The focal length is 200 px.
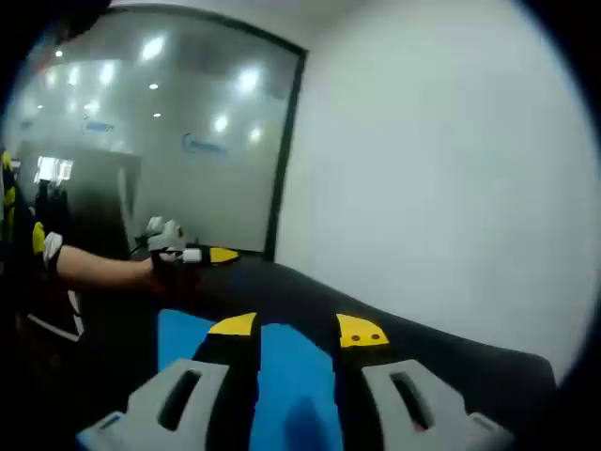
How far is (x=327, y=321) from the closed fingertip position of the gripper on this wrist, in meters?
0.324

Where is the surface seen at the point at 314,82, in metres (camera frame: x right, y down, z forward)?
(0.093, -0.871, 0.979)

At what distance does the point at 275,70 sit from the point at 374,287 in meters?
1.352

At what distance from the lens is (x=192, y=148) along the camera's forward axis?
830 mm

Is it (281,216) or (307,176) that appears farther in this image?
(281,216)

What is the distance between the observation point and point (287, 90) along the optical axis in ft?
3.560

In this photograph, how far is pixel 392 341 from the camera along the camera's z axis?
0.319m

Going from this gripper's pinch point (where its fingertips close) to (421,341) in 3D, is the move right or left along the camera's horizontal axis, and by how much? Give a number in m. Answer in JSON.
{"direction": "right", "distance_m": 0.248}

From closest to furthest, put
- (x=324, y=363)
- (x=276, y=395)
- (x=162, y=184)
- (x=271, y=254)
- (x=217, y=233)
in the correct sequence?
1. (x=276, y=395)
2. (x=324, y=363)
3. (x=162, y=184)
4. (x=217, y=233)
5. (x=271, y=254)

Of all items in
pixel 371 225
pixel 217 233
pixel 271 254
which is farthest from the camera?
pixel 271 254

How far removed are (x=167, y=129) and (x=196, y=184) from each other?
33.9 cm

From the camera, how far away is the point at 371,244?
23.40 inches

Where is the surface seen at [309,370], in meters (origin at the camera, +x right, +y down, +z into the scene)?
(0.014, 0.199, 0.218)

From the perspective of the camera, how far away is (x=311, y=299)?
54.5 centimetres

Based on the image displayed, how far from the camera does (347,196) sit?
701mm

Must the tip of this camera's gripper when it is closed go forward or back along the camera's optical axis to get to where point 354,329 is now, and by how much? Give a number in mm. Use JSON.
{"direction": "back", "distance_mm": 38}

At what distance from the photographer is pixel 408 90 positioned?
48.9 cm

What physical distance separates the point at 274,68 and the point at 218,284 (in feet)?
4.306

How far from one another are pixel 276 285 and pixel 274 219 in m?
0.513

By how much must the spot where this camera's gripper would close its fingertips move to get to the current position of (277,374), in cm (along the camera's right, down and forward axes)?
(-3.9, 13.6, 7.3)

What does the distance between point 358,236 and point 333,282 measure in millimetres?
198

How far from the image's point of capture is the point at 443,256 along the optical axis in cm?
39.5

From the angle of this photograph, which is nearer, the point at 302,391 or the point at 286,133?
the point at 302,391

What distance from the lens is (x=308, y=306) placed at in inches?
19.09

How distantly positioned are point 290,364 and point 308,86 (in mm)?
1331

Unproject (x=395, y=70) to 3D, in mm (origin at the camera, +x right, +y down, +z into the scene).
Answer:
(373, -593, 520)
